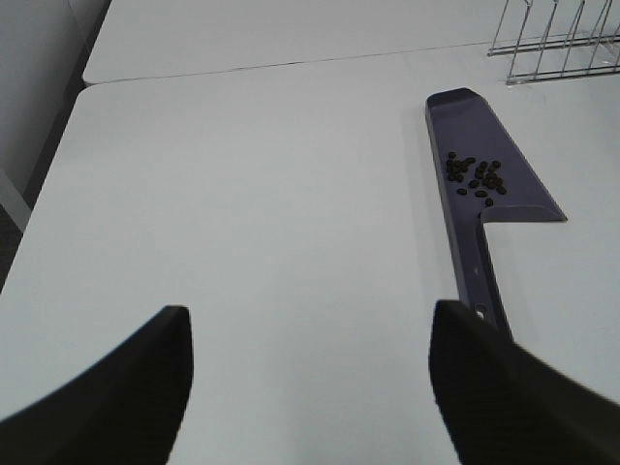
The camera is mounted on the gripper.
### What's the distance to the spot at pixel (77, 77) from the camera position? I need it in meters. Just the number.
0.808

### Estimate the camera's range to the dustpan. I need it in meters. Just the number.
0.481

